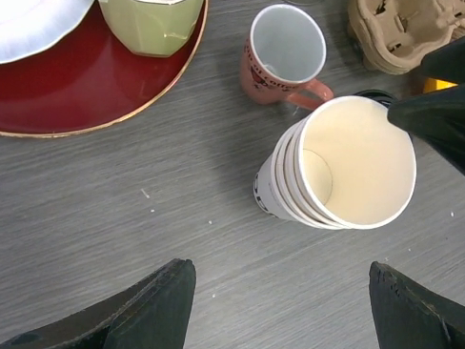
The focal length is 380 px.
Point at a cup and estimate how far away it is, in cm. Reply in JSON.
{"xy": [284, 51], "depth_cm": 37.2}
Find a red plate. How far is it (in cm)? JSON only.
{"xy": [88, 84], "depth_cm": 33.8}
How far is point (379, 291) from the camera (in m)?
0.131
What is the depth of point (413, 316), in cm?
9.8
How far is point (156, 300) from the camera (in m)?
0.106
